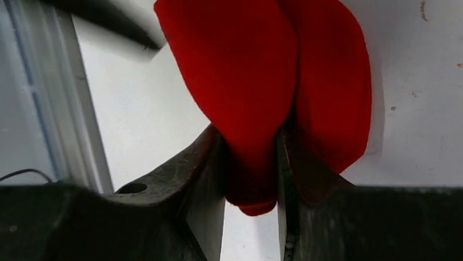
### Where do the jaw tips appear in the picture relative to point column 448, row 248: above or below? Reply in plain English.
In the picture, the jaw tips are above point column 448, row 248.

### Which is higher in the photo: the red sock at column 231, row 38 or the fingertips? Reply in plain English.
In the photo, the red sock at column 231, row 38 appears higher than the fingertips.

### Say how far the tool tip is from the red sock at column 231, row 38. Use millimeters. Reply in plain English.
49 millimetres, roughly.

